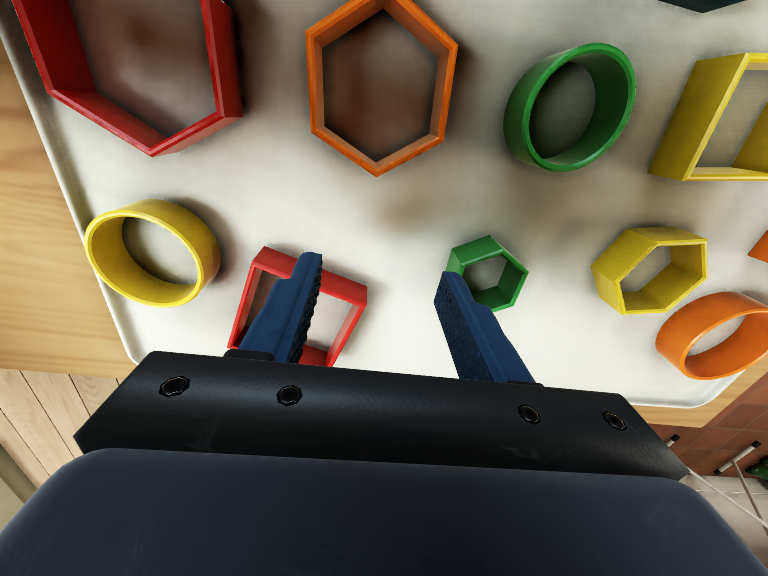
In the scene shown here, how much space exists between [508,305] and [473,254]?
0.150 ft

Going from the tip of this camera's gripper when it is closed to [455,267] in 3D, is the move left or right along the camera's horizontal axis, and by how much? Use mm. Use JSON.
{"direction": "right", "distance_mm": 48}

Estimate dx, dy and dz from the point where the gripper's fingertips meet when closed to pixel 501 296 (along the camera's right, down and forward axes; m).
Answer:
(0.085, 0.011, 0.056)

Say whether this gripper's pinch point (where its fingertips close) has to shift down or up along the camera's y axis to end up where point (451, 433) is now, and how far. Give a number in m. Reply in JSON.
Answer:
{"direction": "down", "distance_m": 0.032}

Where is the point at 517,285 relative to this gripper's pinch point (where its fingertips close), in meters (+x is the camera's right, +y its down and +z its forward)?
(0.090, 0.003, 0.041)

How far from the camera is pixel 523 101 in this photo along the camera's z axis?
0.14m

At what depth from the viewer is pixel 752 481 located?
2190mm

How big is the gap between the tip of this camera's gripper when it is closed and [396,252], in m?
0.06

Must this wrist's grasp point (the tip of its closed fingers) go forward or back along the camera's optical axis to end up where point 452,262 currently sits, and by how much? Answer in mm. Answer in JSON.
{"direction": "forward", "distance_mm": 46}

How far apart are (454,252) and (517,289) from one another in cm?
4.8

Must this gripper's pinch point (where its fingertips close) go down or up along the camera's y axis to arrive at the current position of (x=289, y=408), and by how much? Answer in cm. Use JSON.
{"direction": "down", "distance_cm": 2.7}

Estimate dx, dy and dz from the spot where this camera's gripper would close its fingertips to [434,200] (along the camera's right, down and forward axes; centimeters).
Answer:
(3.4, -5.1, 3.5)

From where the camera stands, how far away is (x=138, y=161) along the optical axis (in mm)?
169

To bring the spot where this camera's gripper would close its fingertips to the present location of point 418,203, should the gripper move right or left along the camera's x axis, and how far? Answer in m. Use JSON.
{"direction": "right", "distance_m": 0.024}

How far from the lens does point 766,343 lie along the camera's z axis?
235 mm

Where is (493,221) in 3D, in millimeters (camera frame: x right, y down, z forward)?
(73, -45, 196)

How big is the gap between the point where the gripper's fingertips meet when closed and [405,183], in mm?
68

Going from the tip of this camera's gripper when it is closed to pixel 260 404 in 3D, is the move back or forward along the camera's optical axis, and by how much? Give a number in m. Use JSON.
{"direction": "back", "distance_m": 0.098}

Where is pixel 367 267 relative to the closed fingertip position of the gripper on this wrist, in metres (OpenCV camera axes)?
(-0.010, -0.010, 0.057)

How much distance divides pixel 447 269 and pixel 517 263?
0.05 metres
